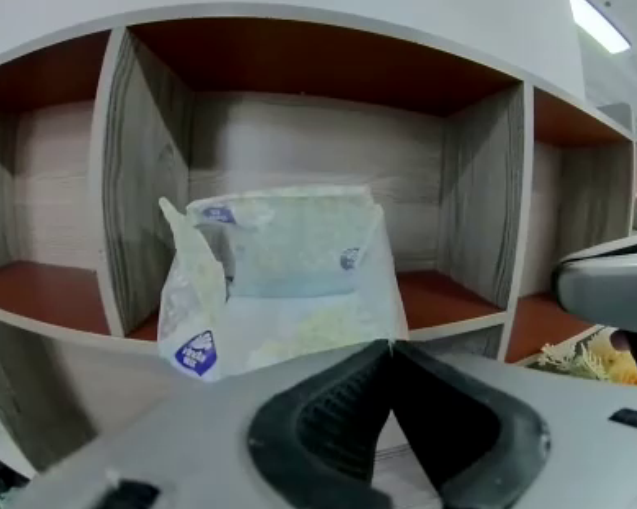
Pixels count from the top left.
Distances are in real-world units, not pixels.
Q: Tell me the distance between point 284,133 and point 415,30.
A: 0.169 meters
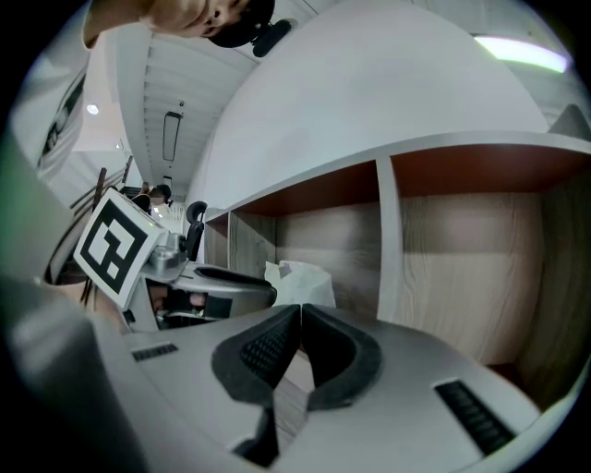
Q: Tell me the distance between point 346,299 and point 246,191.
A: 0.515 meters
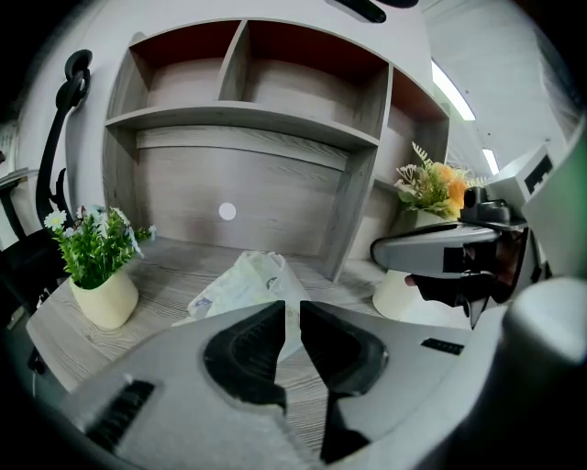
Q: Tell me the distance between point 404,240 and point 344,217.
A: 0.240 meters
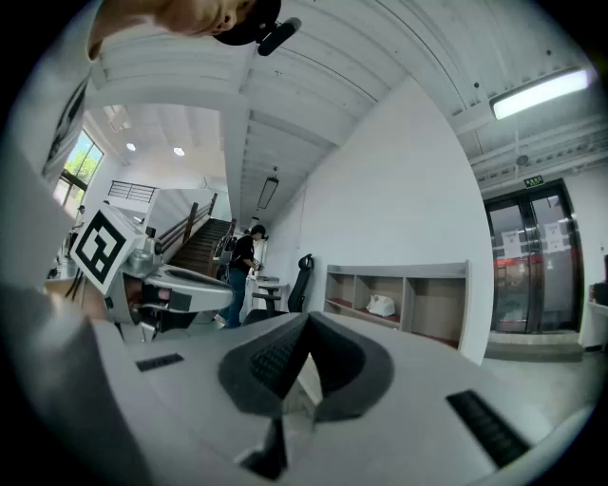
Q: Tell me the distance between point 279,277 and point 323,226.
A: 1.594 meters
